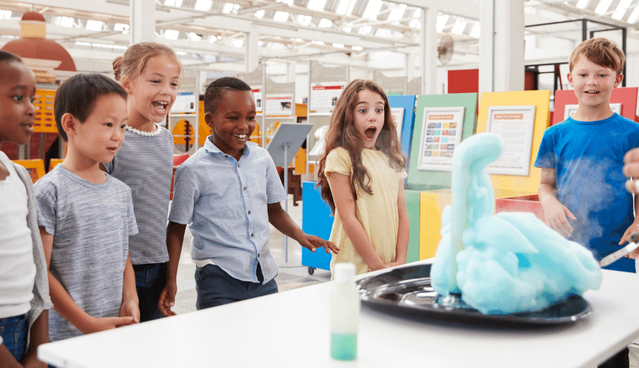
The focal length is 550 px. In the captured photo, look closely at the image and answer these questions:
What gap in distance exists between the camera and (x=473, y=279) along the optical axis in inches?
39.2

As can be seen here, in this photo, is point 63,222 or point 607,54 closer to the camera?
point 63,222

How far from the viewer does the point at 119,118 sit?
1359 mm

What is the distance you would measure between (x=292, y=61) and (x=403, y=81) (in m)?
8.37

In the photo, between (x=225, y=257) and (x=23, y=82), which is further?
(x=225, y=257)

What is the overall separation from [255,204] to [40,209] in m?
0.64

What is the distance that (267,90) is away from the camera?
952cm

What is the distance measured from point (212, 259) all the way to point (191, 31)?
12773 mm

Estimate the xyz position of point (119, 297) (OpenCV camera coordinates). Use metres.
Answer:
(-0.51, 0.29, 1.40)

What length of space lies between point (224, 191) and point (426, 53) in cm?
881

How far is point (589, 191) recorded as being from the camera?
1.99 m

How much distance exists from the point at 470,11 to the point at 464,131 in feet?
27.5

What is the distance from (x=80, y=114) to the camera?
1.33 meters

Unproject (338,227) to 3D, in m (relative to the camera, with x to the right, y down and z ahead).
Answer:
(0.07, 0.16, 2.00)

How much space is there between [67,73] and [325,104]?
3.60 meters

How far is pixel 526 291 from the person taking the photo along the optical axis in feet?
3.27

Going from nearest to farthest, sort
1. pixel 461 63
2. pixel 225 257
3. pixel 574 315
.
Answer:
pixel 574 315 → pixel 225 257 → pixel 461 63

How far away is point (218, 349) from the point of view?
2.92ft

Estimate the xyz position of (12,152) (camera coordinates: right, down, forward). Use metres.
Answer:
(-2.92, -0.30, 5.20)

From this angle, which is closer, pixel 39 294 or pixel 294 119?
pixel 39 294

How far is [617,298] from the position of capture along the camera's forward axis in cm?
125

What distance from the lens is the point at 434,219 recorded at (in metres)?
3.47

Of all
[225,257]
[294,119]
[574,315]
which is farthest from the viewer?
[294,119]
